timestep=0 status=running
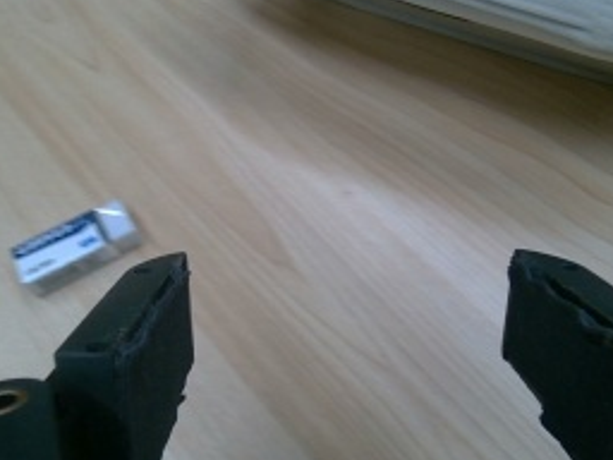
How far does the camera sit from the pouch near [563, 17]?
6.3 inches.
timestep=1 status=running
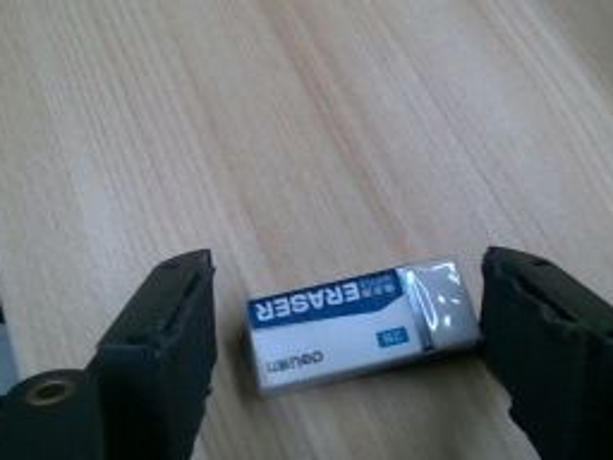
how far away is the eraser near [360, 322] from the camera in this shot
3.9 inches.
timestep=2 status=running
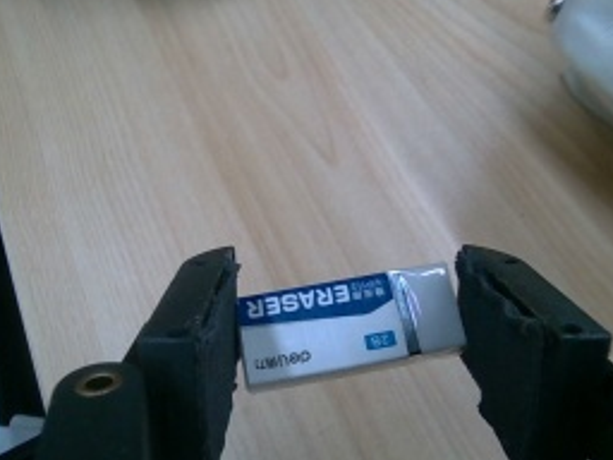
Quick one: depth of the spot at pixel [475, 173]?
7.9 inches.
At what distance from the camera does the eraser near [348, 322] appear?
3.4 inches.
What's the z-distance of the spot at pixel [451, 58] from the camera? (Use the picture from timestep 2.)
9.1 inches.
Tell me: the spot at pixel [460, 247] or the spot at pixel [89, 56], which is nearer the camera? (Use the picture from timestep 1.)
The spot at pixel [460, 247].
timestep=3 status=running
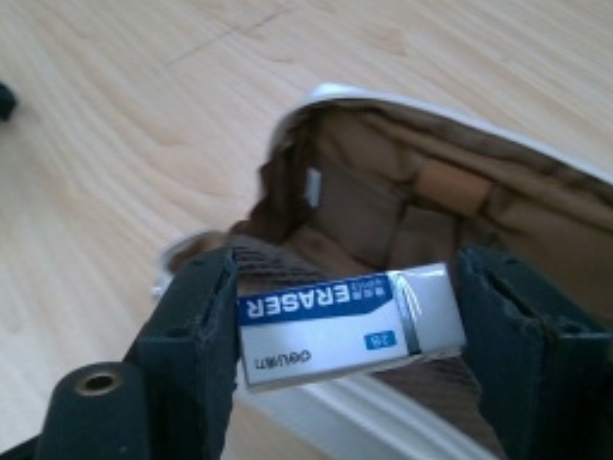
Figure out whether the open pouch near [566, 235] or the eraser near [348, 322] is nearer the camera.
The eraser.
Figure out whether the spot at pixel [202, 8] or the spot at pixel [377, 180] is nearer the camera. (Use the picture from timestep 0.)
The spot at pixel [377, 180].
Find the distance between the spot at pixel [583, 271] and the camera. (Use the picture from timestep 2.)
7.2 inches.
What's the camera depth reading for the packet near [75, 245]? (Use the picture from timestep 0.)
7.4 inches.
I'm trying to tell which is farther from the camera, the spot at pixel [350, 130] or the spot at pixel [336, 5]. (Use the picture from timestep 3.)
The spot at pixel [336, 5].
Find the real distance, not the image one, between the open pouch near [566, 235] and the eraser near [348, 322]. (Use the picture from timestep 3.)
5.2 inches.
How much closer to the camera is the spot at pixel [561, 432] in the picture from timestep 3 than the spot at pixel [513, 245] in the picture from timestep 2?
4.6 inches.
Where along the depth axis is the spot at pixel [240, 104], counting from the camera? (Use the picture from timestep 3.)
13.2 inches.
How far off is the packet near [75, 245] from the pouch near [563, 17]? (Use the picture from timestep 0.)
7.0 inches.
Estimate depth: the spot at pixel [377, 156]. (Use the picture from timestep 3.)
8.2 inches.
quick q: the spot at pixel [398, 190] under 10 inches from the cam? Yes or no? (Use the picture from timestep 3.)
Yes.
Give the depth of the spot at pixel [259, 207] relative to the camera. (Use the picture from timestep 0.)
8.1 inches.
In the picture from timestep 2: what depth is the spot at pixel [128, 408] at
2.4 inches.
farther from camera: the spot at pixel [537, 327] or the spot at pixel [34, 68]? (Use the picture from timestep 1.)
The spot at pixel [34, 68].
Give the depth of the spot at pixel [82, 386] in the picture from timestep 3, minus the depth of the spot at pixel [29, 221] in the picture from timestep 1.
-2.2 inches.
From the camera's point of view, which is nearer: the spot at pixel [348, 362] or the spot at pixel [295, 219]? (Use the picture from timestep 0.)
The spot at pixel [348, 362].
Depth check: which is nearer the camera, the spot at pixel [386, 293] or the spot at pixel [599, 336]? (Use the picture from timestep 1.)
The spot at pixel [599, 336].
